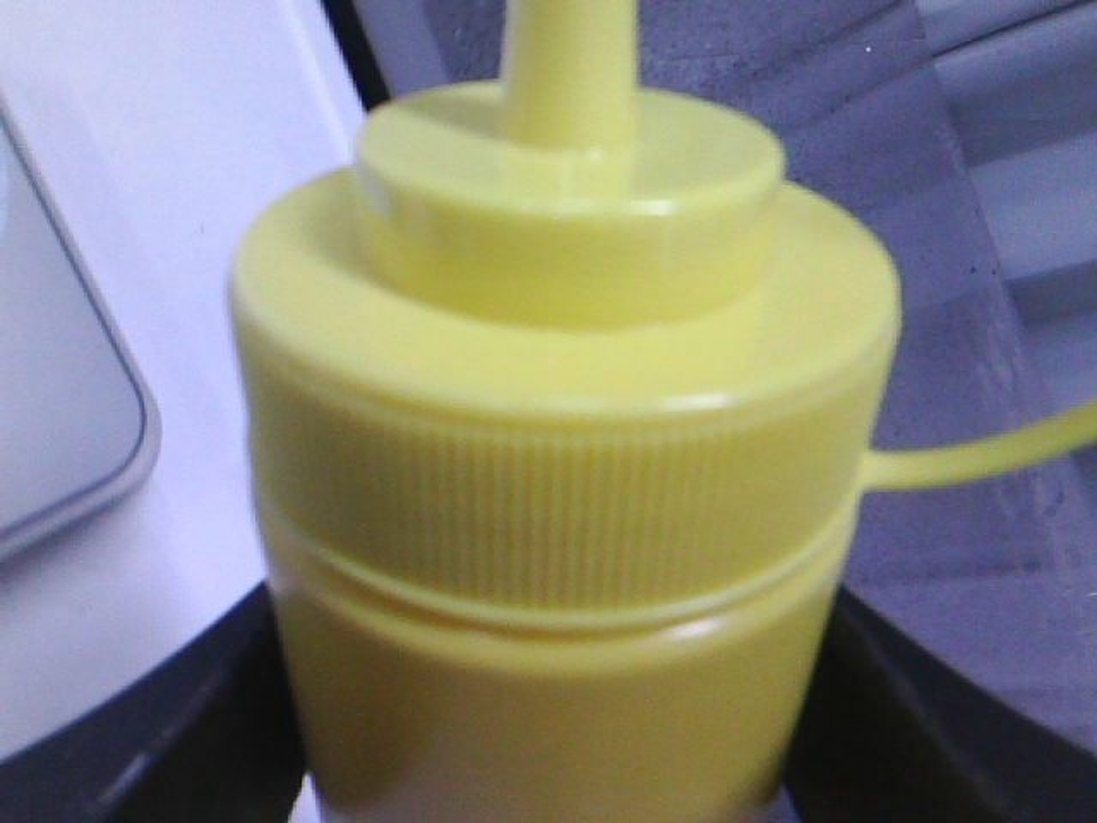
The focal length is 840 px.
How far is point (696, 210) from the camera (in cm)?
6.5
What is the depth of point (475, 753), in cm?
7.4
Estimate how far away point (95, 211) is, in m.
0.282
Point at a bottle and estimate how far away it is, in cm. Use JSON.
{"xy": [566, 355], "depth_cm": 6.3}
